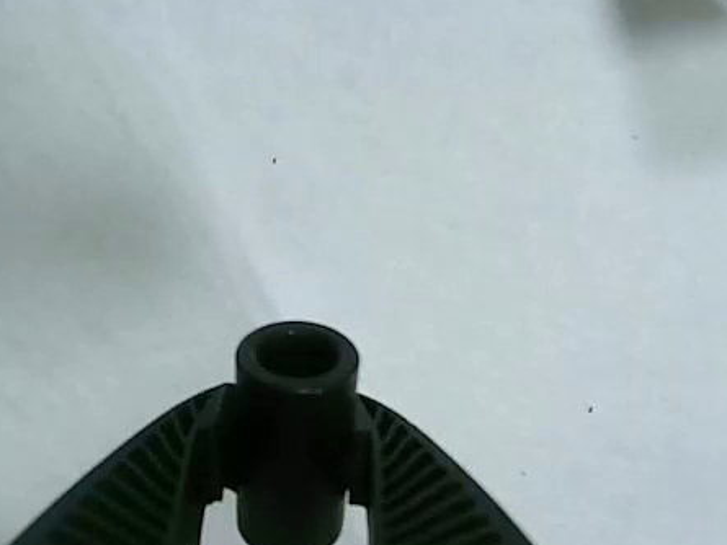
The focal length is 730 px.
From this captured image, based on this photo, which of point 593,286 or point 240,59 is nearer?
point 240,59

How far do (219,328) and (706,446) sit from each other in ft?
0.461

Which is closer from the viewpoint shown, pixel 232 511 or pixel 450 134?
pixel 450 134

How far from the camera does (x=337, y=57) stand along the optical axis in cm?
17.6

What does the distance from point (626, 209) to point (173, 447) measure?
129 mm

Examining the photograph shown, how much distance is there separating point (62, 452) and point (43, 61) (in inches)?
4.33

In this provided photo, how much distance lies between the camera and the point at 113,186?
0.606ft

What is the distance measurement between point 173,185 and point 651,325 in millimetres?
130

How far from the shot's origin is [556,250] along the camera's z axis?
7.59 inches

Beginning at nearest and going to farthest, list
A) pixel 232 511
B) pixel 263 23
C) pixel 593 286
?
pixel 263 23
pixel 593 286
pixel 232 511

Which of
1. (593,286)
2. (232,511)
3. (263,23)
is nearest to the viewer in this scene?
(263,23)

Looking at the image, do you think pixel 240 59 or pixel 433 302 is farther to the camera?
pixel 433 302

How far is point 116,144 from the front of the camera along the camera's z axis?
18.1 cm

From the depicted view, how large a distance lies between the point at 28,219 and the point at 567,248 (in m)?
0.139

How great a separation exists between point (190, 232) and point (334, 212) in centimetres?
3.8

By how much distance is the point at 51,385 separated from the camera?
7.99 inches

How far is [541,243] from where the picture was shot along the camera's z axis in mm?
192

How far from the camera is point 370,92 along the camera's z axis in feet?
0.586

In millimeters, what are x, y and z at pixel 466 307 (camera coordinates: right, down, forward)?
(27, 9, 197)

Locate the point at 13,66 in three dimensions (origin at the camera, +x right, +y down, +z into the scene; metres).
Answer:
(-0.084, -0.049, 0.175)

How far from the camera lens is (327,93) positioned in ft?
0.586

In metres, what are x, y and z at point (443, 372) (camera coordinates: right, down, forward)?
(0.022, 0.028, 0.204)

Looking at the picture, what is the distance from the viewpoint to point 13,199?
0.185 m
